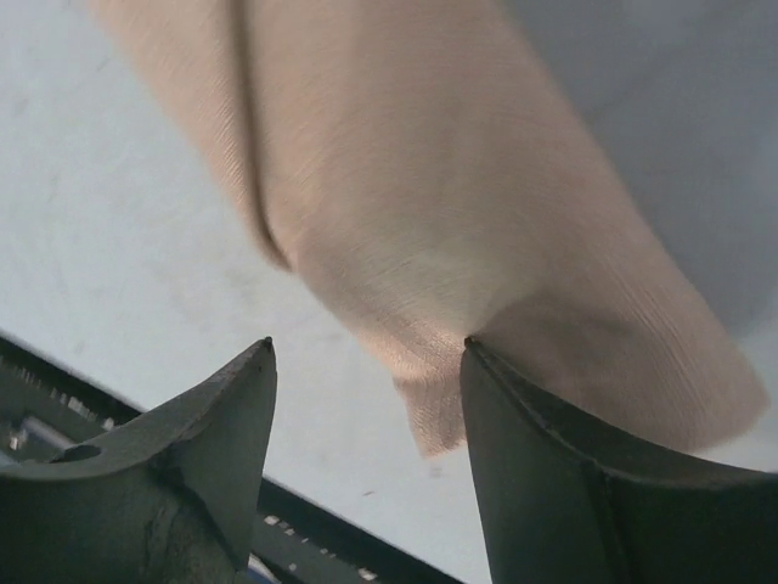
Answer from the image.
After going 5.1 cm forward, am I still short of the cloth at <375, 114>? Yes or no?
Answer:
no
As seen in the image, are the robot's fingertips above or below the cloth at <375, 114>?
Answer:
below
